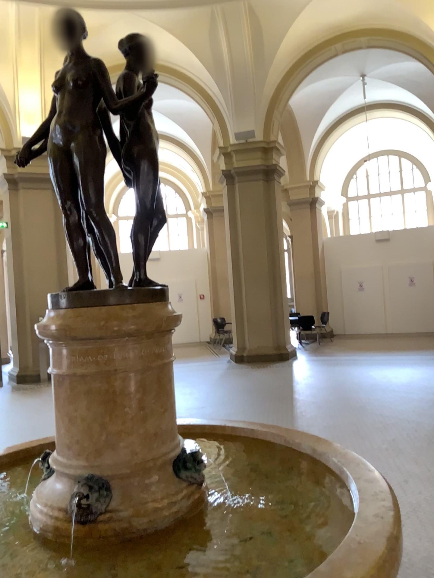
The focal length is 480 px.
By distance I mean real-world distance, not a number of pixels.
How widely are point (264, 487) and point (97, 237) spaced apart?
48.3 inches

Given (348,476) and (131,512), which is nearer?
(131,512)

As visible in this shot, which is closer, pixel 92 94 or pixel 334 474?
pixel 92 94

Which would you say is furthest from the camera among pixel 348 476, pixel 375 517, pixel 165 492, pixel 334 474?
pixel 334 474

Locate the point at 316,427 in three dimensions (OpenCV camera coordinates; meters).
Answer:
(0.94, 1.33, 4.59)

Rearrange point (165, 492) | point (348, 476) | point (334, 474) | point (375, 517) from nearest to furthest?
point (375, 517)
point (165, 492)
point (348, 476)
point (334, 474)

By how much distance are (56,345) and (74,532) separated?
599 millimetres

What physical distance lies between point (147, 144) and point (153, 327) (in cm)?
68

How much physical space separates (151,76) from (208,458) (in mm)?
1451

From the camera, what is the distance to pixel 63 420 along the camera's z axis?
165 centimetres

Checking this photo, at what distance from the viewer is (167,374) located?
1.77m

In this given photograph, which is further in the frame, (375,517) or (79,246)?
(79,246)

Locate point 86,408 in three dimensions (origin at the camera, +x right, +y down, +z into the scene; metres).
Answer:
(-0.44, 0.41, 1.62)

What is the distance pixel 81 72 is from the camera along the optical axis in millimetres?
1646

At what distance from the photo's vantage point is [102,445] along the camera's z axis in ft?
5.29

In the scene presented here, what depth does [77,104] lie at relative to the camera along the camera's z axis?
1.64m

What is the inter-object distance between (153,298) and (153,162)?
51cm

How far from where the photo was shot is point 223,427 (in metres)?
2.55

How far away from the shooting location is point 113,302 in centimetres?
163

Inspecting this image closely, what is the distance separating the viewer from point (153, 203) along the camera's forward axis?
71.9 inches

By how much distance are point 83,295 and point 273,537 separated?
106 centimetres

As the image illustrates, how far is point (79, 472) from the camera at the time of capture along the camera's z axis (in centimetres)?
162

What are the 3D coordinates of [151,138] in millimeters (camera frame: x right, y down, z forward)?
(-246, -554, 1778)
